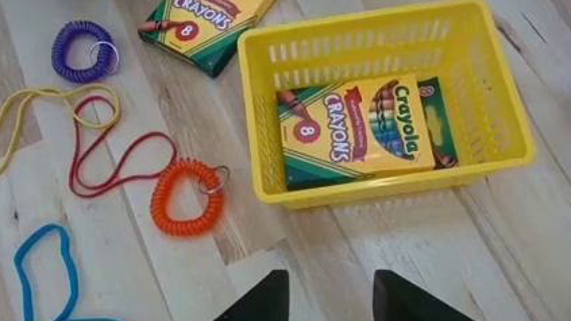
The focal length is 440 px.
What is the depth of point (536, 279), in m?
0.270
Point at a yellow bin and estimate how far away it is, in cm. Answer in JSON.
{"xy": [433, 39], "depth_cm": 28.6}
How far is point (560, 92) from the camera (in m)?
0.306
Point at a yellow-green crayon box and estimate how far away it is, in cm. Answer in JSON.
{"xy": [352, 124], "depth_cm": 29.3}
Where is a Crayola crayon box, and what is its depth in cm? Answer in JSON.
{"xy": [218, 2], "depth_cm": 33.4}
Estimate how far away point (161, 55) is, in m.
0.337
